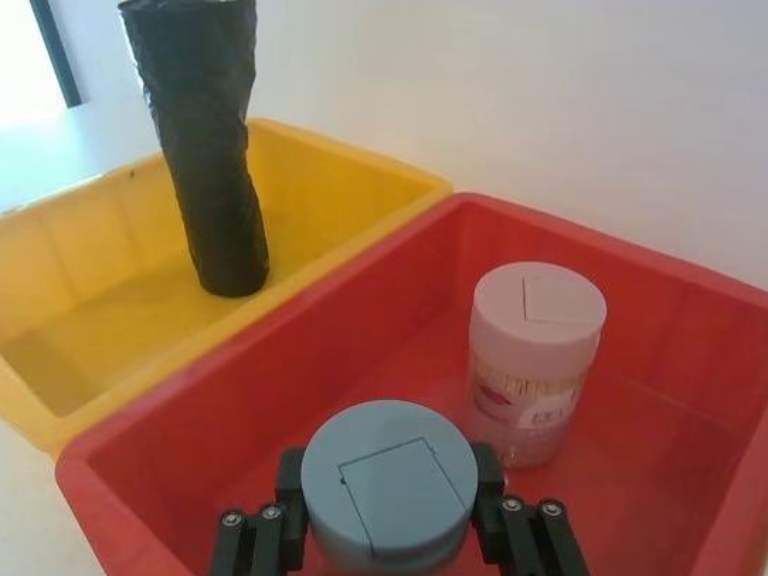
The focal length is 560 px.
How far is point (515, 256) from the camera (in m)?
0.295
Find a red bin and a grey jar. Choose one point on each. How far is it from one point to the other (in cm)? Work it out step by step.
Red bin: pixel (262, 329), depth ≈ 22.6 cm
Grey jar: pixel (387, 480), depth ≈ 15.6 cm
Offset in the image plane ≈ 6.4 cm
Depth offset = 22.6 - 15.6 = 7.0 cm
Total distance = sqrt(offset in the image plane^2 + depth offset^2) = sqrt(6.4^2 + 7.0^2) = 9.5 cm
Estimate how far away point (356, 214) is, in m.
0.364
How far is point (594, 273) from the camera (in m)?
0.271
